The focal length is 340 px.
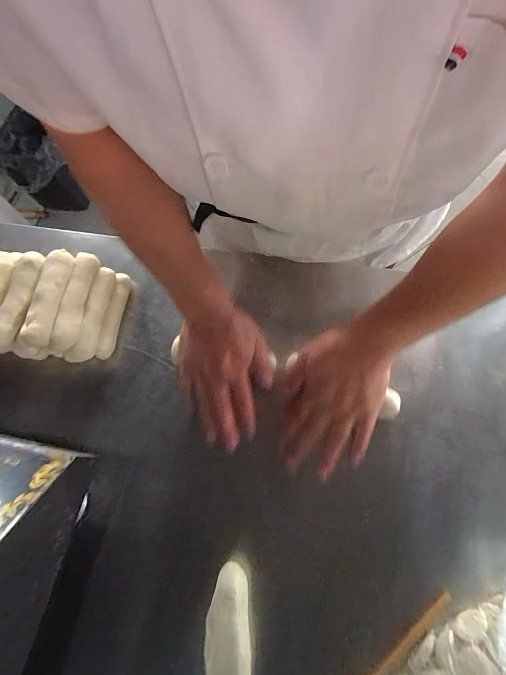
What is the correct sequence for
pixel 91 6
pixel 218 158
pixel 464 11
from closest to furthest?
pixel 464 11 < pixel 91 6 < pixel 218 158

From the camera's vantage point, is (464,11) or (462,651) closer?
(464,11)

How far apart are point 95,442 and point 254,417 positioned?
217mm

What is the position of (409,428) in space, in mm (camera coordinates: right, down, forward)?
(199, 112, 430)

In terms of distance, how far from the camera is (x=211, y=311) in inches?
16.92

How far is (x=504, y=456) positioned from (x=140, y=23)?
21.17 inches

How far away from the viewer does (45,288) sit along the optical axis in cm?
47.5

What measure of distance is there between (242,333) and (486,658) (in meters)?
0.388

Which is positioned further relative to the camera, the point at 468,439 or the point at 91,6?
the point at 468,439

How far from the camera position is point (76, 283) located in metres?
0.490

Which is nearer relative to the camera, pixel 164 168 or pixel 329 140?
pixel 329 140

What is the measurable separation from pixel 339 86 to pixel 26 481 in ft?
1.425

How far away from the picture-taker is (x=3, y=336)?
1.522ft

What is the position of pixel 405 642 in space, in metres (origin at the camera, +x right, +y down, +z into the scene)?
(0.157, 0.305, 0.365)

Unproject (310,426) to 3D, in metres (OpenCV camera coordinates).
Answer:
(0.072, 0.103, 0.415)

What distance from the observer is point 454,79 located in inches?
6.66

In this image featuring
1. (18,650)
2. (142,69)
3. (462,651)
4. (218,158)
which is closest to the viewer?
(142,69)

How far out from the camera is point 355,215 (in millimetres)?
282

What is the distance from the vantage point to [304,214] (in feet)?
0.954

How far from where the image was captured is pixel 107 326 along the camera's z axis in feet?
1.650

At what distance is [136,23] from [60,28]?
0.177 feet

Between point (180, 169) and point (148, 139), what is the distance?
0.032m

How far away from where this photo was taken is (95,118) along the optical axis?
25.9cm
